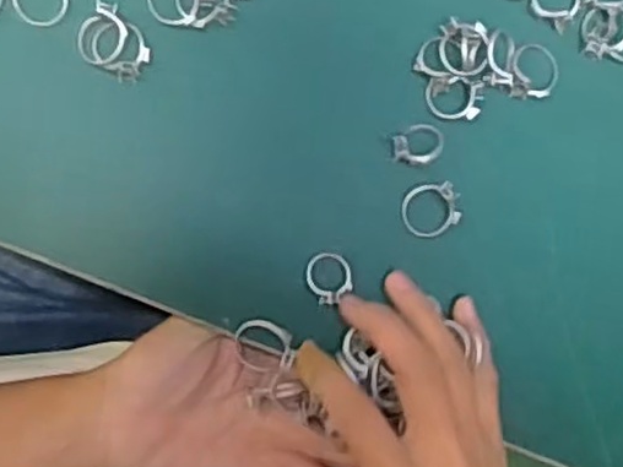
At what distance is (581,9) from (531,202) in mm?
85

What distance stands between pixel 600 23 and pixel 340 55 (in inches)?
4.44

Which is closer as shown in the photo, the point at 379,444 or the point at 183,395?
the point at 379,444

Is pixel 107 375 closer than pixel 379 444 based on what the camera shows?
No

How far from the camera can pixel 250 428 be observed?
0.362 meters

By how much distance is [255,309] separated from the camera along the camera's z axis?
35.1 cm

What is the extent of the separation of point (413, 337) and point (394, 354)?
0.010 m

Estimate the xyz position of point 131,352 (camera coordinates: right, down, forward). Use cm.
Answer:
(-7.7, 5.1, 36.6)

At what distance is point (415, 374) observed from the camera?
0.331 meters

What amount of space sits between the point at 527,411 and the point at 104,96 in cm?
22.4

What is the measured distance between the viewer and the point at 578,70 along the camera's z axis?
1.192ft

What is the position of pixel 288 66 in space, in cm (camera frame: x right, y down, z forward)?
(-0.9, -6.8, 34.8)

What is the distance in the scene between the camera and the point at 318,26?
0.348 metres

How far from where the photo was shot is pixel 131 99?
34.1 cm

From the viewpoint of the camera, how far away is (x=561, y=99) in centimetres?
36.3

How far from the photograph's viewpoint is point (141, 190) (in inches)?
13.65

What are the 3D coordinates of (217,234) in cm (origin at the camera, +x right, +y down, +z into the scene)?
(-3.8, 0.0, 35.1)

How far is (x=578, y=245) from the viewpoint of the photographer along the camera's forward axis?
1.221 feet

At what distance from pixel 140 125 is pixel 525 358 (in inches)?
7.54

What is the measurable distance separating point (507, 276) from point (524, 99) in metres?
0.075
